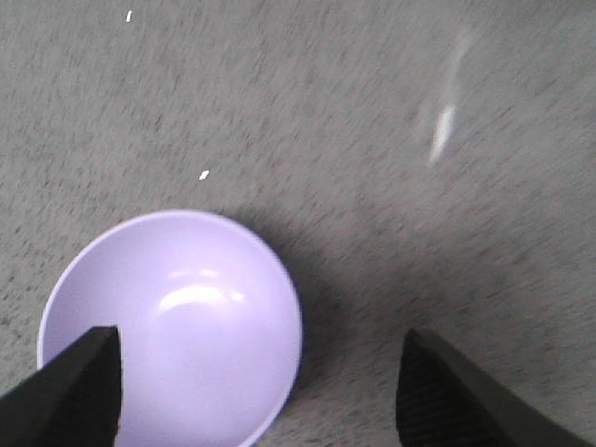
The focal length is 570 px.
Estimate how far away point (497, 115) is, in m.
0.350
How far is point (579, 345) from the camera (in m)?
0.298
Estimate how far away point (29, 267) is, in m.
0.350
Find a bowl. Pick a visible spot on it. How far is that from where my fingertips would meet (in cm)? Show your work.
Where the fingertips would meet: at (266, 368), depth ≈ 12.0 cm
Bowl: at (200, 297), depth ≈ 32.3 cm
Ahead = object depth − fingertip depth = 32.3 − 12.0 = 20.3 cm
Right of the fingertips ≈ -3.8 cm
Down from the fingertips ≈ 1.0 cm
Distance = √(ahead² + right² + down²) = √(20.3² + (-3.8)² + 1.0²) = 20.7 cm
